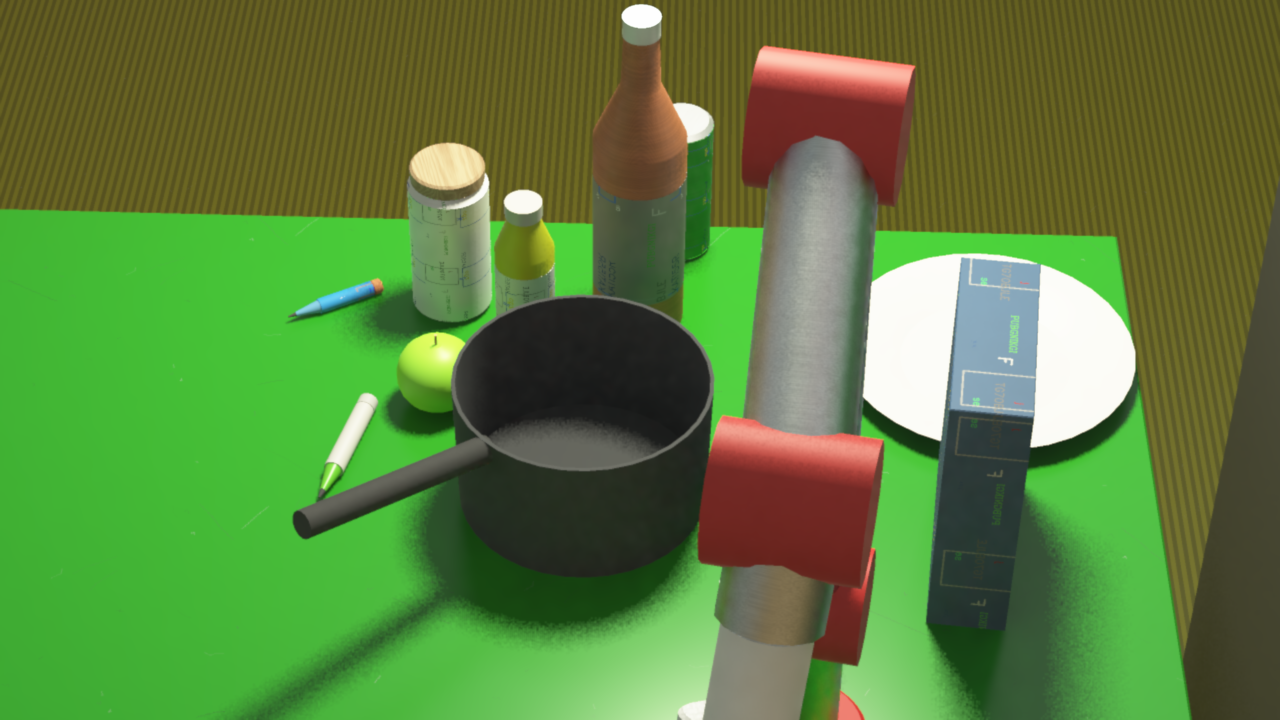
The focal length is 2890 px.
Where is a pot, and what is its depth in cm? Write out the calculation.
Location: (571, 415)
Edge pixels: (491, 548), (527, 303)
Size in pixels = √((527 − 491)² + (548 − 303)²) = 248 px
Actual size ≈ 19.7 cm
Depth = focal length × actual size ÷ size in pixels = 2890 × 19.7 ÷ 248 = 229.6 cm
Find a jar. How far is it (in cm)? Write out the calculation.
Location: (449, 232)
Edge pixels: (446, 143), (452, 322)
Size in pixels = √((452 − 446)² + (322 − 143)²) = 179 px
Actual size ≈ 15.3 cm
Depth = focal length × actual size ÷ size in pixels = 2890 × 15.3 ÷ 179 = 247.0 cm
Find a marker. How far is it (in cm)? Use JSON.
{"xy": [348, 440], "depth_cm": 228.3}
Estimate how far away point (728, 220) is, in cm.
387.9
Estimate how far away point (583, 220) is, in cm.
387.6
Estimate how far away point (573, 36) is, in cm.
419.4
